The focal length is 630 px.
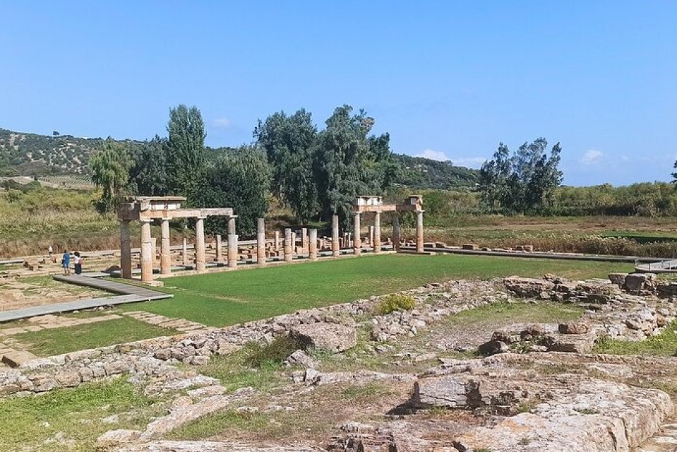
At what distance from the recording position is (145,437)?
8.81 meters

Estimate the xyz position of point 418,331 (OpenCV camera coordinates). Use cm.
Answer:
(215, 283, 1681)

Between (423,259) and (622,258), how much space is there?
35.6 ft

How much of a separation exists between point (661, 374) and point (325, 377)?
550 cm

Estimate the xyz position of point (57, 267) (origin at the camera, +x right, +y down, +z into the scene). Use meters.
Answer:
(-15.65, 2.30, 34.88)

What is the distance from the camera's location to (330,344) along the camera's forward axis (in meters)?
13.9

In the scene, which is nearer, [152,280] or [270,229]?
[152,280]

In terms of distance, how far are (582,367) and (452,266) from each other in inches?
906

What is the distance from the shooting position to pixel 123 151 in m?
63.7

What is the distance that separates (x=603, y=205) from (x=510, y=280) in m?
52.0

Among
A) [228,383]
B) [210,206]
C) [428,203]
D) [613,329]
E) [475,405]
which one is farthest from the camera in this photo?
[428,203]

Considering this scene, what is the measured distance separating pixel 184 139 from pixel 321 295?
1650 inches

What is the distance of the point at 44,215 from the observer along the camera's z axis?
59.1 m

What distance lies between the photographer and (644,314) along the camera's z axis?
1675 cm

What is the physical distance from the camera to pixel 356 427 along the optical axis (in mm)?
7973

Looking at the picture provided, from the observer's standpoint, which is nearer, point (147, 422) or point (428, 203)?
point (147, 422)

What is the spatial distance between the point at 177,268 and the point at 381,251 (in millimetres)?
15522

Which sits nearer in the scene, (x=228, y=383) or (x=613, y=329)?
(x=228, y=383)

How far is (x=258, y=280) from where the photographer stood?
28470 millimetres

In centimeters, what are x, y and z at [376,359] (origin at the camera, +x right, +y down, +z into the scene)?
(85, 296, 1395)

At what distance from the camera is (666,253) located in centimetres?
3459

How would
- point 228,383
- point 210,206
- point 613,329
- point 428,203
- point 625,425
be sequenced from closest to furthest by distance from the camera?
point 625,425, point 228,383, point 613,329, point 210,206, point 428,203

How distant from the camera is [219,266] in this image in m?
35.4
